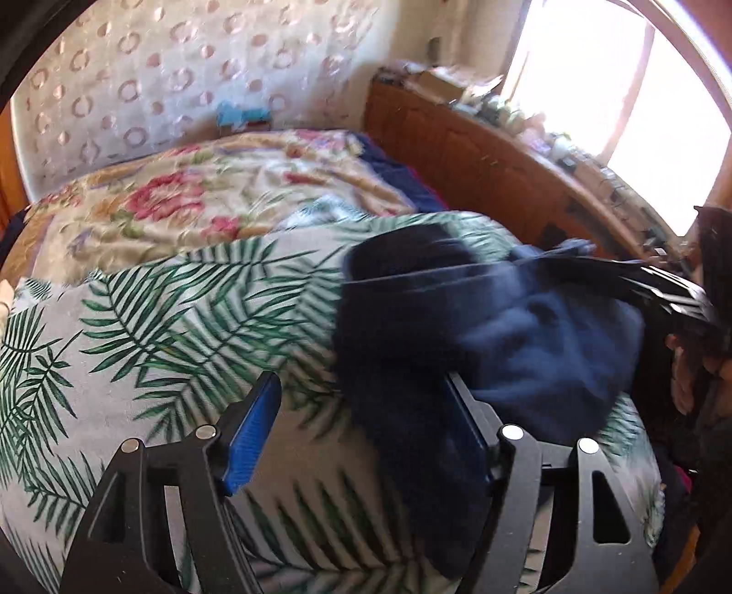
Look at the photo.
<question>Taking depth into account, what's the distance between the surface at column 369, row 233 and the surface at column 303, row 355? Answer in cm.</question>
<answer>12.2 cm</answer>
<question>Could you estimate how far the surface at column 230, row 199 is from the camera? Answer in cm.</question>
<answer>66.8 cm</answer>
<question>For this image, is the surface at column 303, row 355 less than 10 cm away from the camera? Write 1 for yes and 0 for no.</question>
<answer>0</answer>
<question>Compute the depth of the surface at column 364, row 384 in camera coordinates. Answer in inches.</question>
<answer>5.3 in</answer>
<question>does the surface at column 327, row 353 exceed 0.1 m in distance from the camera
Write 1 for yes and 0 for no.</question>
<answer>1</answer>
